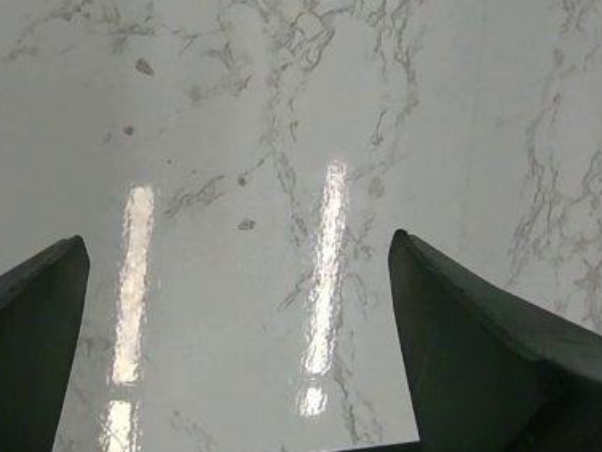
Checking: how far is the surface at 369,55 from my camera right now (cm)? 38.6 cm.
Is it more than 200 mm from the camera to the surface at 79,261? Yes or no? No.
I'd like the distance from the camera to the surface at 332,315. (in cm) 39.7 cm.
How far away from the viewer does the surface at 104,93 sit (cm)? 30.3 cm.
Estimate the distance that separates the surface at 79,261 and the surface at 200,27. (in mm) 217 mm.
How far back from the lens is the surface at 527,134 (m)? 0.470 m.
